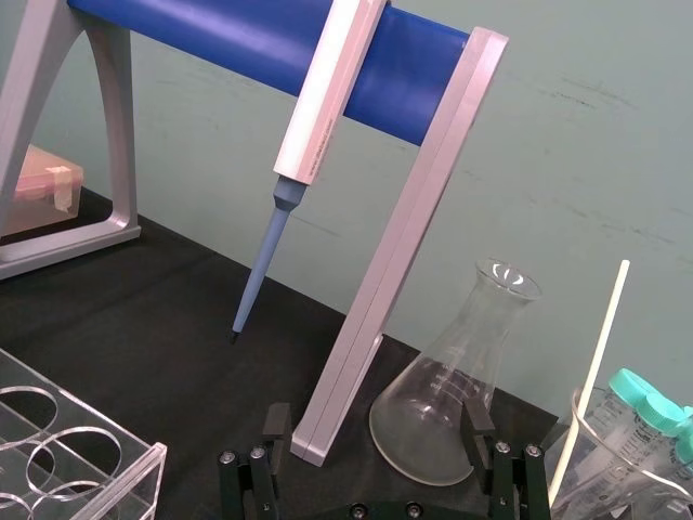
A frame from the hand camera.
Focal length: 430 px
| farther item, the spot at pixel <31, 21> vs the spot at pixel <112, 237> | The spot at pixel <112, 237>. |
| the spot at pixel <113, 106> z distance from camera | 360 mm. |
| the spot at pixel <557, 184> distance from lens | 567 mm. |
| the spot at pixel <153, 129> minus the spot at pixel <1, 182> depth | 473 mm. |
